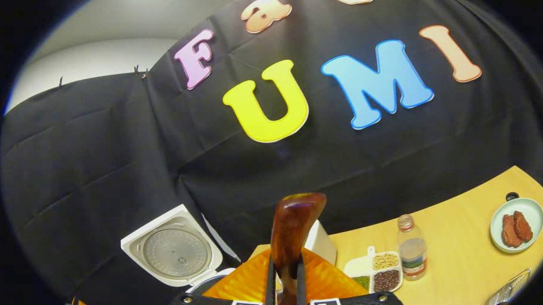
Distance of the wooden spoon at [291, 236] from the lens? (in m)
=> approx. 0.098 m
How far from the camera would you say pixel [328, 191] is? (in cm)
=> approx. 73.4 cm
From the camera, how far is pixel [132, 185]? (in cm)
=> approx. 101.2 cm
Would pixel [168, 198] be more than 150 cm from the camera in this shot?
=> no
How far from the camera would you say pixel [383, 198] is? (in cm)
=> approx. 63.9 cm
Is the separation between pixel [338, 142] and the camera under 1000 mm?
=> yes
